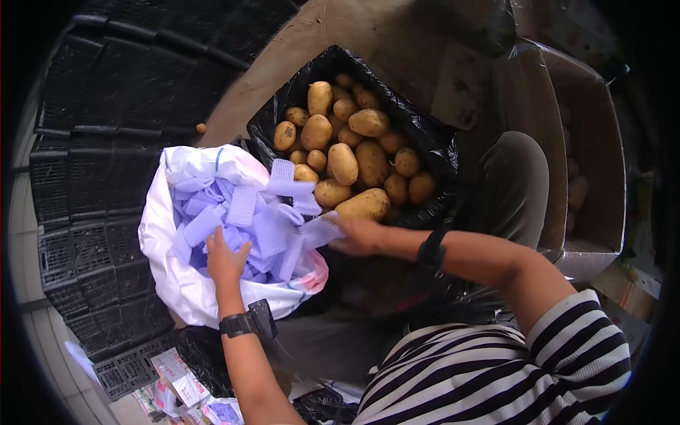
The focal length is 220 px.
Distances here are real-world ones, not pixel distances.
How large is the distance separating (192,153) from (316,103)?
1.063 ft

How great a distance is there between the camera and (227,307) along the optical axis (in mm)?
304

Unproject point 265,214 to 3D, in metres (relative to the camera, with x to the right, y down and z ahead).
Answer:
(-0.165, -0.009, 0.483)

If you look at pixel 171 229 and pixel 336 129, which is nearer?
pixel 171 229

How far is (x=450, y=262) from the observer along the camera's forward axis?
25.8cm

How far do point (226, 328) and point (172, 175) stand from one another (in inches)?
14.14

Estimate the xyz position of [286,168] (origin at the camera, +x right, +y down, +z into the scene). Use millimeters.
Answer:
(-125, -125, 528)

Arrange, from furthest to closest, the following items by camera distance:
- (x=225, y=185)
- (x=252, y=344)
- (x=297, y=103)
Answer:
(x=297, y=103), (x=225, y=185), (x=252, y=344)

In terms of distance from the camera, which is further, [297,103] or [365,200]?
[297,103]

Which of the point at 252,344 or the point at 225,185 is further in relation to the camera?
the point at 225,185

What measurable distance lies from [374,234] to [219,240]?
29.6 centimetres

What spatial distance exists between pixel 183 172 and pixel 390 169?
48.9cm

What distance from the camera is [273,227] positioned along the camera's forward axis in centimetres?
47.3

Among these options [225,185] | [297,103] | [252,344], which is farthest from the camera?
[297,103]

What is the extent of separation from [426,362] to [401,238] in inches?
6.93

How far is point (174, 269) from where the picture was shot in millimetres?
373

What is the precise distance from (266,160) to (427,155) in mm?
398

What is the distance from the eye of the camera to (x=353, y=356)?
0.359 m

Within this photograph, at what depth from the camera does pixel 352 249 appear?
1.199 feet

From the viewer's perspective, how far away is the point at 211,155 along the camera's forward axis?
412 millimetres

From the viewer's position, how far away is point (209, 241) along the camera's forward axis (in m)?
0.388

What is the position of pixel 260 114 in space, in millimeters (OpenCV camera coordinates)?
(-212, -289, 530)

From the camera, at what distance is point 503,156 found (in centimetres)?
26.3
